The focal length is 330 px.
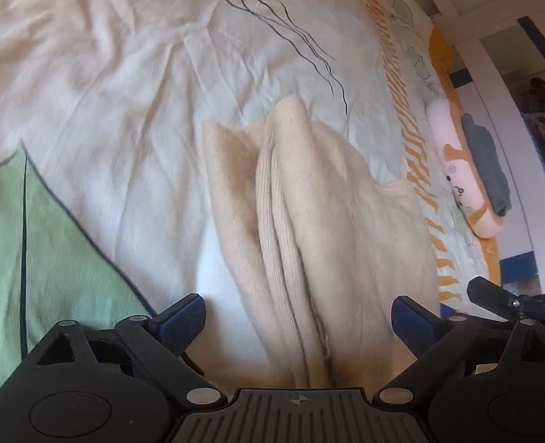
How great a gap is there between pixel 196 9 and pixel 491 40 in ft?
4.745

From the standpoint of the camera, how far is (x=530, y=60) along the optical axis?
3.815ft

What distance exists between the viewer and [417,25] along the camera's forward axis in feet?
3.204

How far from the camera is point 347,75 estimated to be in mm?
358

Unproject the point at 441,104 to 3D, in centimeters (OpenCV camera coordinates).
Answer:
(39.5, -28.1, 66.6)

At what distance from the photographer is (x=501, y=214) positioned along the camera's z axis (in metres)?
0.651

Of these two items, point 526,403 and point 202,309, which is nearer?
point 526,403

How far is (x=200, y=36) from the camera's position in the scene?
18.8cm

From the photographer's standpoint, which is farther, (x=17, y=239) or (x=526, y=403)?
(x=17, y=239)

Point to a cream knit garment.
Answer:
[315, 213]

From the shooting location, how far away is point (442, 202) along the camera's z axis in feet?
1.681

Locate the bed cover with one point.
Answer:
(126, 77)

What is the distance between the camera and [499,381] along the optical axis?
0.178 feet

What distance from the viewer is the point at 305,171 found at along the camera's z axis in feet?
0.482

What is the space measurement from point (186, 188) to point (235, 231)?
30mm

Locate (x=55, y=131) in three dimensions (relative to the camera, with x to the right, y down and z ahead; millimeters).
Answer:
(-85, -35, 103)

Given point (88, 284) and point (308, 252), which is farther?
point (308, 252)

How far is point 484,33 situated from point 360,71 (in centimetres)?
111.3

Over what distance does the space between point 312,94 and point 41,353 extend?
26.6 cm

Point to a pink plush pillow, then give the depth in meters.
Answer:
(464,169), 0.603 meters

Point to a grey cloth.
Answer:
(489,160)
